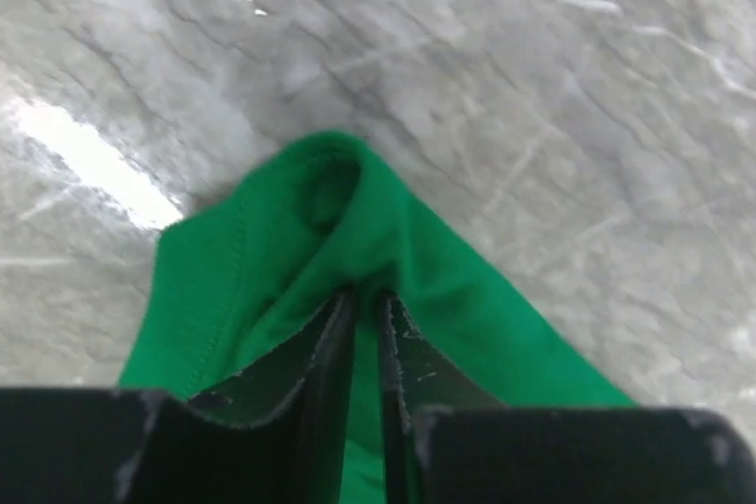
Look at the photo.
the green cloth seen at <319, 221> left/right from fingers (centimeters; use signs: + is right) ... -1.2
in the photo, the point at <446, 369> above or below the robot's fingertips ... below
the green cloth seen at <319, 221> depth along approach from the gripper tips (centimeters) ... 1.3
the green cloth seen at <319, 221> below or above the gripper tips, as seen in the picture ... above
